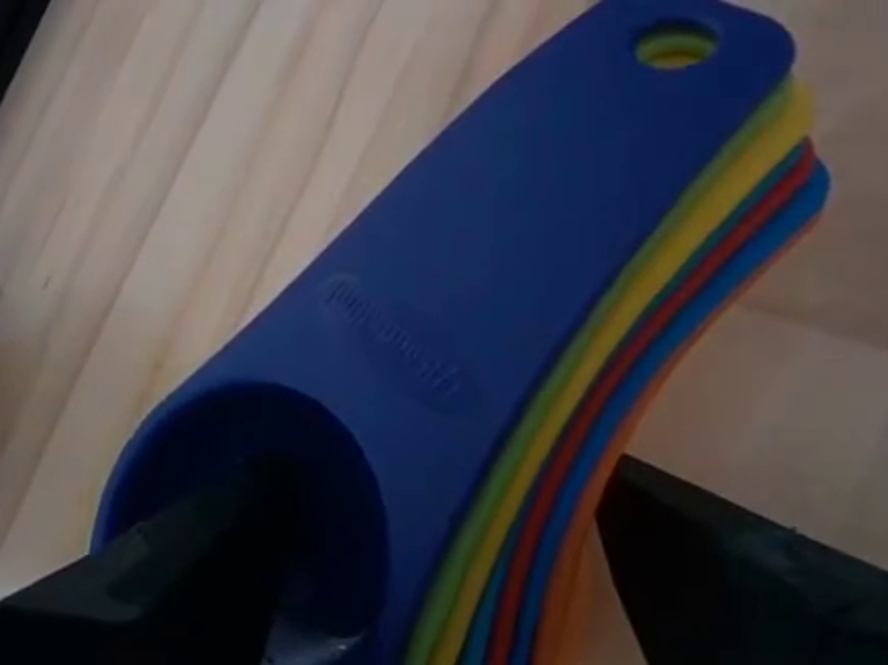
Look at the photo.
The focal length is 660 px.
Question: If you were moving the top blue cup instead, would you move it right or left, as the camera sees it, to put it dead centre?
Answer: right

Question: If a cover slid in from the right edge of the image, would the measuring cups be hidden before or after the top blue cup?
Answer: before

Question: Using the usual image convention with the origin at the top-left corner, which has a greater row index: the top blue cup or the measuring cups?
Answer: the top blue cup

